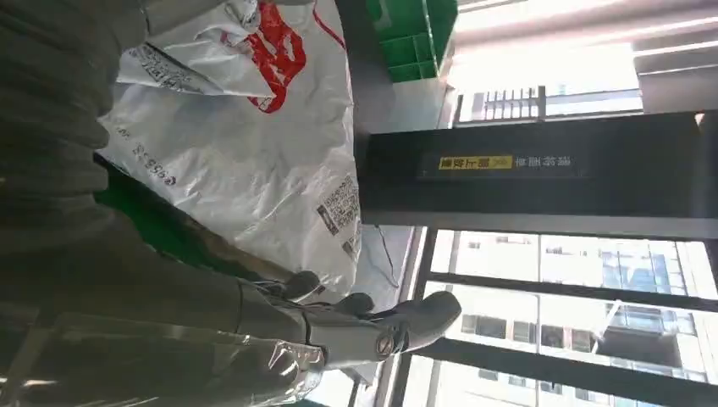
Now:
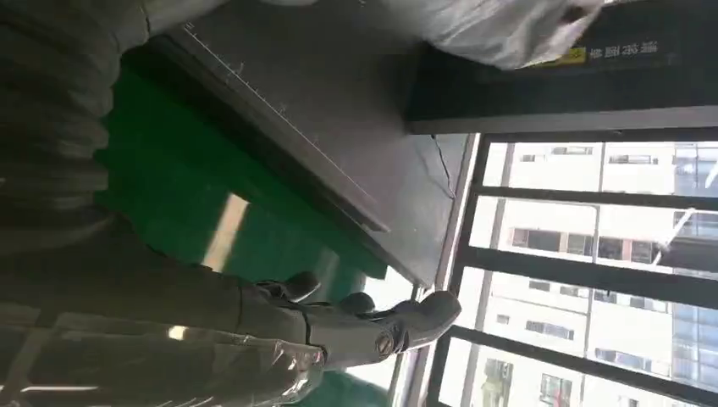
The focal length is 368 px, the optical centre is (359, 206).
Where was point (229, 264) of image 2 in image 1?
hidden
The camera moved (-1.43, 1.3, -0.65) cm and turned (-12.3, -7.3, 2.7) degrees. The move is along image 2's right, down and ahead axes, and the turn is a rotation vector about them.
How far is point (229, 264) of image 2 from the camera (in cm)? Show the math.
In image 1: hidden, so can't triangulate
Estimated depth ~ 35.5 cm
